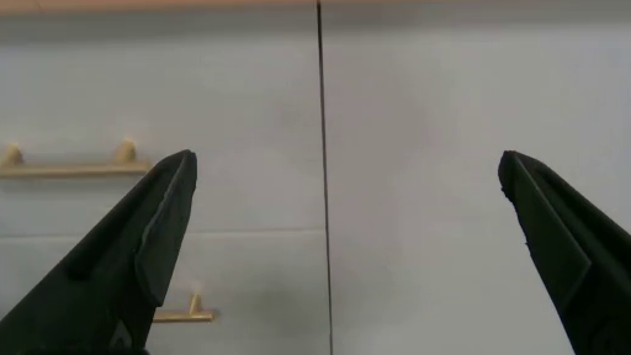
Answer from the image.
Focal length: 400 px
Q: The spot at pixel (15, 187) is how far from the camera?
A: 12.4 inches.
Q: Checking: how far is the spot at pixel (562, 94) from my camera right now?
A: 10.2 inches.
Q: Along the viewing direction, how far away is the spot at pixel (431, 102)?
A: 10.3 inches.
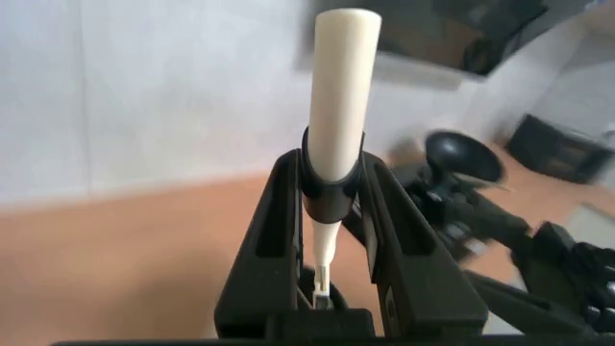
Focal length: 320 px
Q: The spot at pixel (19, 171) is how far from the camera?
A: 19.3 inches.
Q: Checking: how far is the spot at pixel (588, 120) from my camera right now?
A: 64.1 inches.
Q: Along the viewing direction, how far away is the spot at pixel (555, 116)?
A: 68.4 inches.
